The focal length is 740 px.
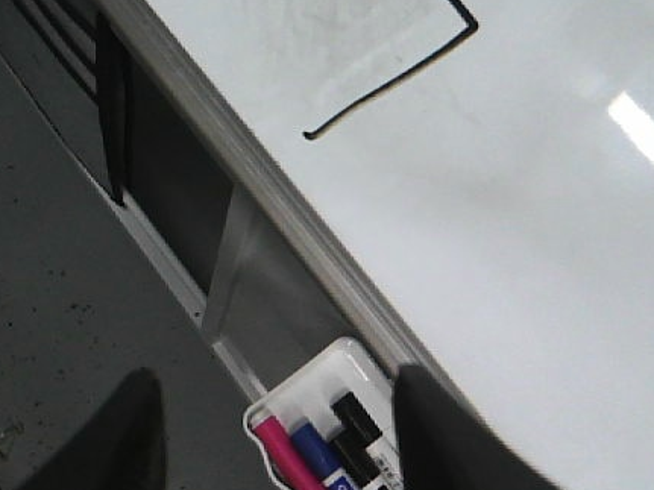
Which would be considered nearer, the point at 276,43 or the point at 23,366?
the point at 276,43

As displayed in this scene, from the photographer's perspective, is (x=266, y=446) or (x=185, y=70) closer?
(x=185, y=70)

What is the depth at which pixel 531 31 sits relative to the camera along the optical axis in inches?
10.28

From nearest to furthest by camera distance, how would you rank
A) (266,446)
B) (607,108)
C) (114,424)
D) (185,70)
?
(114,424)
(607,108)
(185,70)
(266,446)

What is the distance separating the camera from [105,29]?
482 millimetres

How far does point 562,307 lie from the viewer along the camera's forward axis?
27.2 centimetres

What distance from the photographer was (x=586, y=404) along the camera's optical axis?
274 millimetres

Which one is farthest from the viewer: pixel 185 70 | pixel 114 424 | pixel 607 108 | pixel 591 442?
pixel 185 70

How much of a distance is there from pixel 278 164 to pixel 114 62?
0.842 ft

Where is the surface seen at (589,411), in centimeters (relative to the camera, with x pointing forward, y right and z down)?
(27.4, 9.3, 5.9)

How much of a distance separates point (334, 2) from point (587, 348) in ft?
0.530

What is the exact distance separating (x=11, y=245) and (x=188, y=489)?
0.457 metres

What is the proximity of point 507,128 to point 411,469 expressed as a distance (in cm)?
18.6

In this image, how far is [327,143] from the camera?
30.5 cm

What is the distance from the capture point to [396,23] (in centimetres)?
28.3

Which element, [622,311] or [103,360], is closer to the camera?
[622,311]

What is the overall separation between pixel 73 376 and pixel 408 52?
36.05 inches

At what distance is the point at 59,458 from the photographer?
0.085 meters

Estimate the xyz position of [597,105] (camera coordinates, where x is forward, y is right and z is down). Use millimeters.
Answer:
(255, 91, -47)

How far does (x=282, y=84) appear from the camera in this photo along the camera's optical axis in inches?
12.21

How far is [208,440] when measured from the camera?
1072 millimetres

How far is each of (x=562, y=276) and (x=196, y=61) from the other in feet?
0.588

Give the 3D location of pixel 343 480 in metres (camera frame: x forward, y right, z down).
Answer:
(0.426, 0.009, 0.132)
